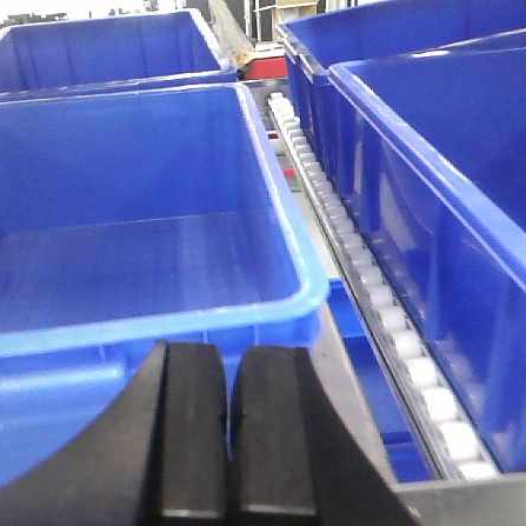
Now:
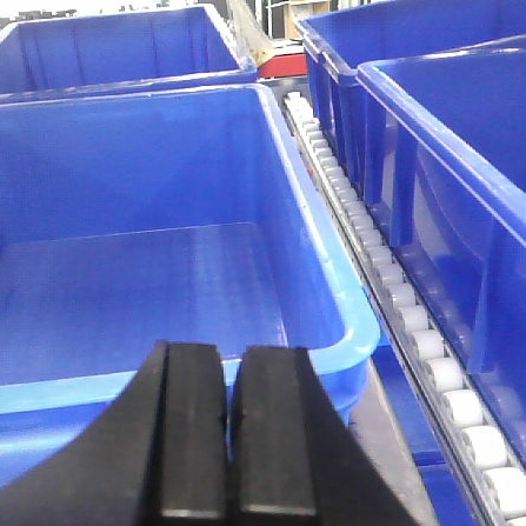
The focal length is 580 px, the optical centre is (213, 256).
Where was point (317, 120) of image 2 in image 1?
[297, 119]
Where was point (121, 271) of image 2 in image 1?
[112, 257]
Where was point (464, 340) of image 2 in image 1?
[423, 315]
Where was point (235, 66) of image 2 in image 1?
[217, 67]
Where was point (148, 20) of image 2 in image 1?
[137, 23]
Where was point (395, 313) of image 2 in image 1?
[364, 293]
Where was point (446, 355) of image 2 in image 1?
[408, 328]
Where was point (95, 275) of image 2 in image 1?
[88, 262]
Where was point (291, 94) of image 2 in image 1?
[274, 95]
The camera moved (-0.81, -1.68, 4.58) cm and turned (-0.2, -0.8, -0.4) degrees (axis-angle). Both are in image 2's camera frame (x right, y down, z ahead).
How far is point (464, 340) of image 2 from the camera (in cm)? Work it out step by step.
Match in image 1: (423, 315)
Lens distortion: small
Without the rotation = (423, 315) rotated by (0.2, 0.8, 0.4) degrees = (432, 315)
Shift in x = 432 - 464 = -32 px
Pixels from centre = 432 - 213 = 219 px
Depth = (focal length * move right - pixels from centre * move ahead) / shift = (580 * (-0.81) - 219 * 4.58) / (-32) = (-469.8 - 1003.02) / (-32) = -1472.82 / (-32) = 46.0 cm
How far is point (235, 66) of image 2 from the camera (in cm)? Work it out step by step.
Match in image 1: (217, 67)
Lens distortion: small
Without the rotation = (217, 67) rotated by (0.2, 0.8, 0.4) degrees = (226, 65)
Shift in x = 226 - 235 = -9 px, too small to triangulate
Estimated depth: about 66.2 cm
